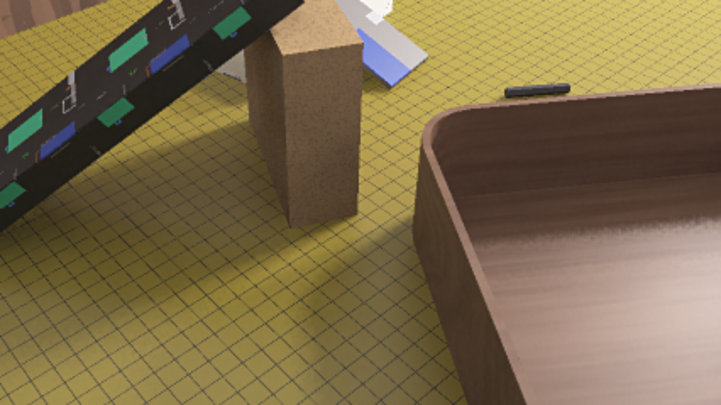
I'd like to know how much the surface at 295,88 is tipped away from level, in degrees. 90
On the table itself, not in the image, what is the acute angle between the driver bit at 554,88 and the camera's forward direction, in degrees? 79
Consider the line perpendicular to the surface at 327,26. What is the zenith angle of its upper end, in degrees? 0
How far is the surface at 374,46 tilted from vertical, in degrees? 67
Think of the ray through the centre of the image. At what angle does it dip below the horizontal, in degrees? 42
